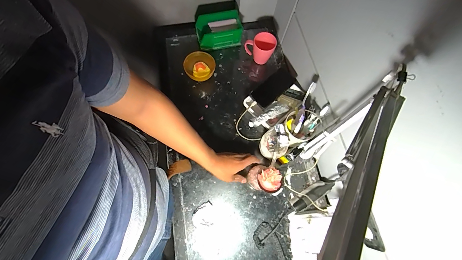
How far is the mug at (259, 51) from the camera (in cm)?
80.8
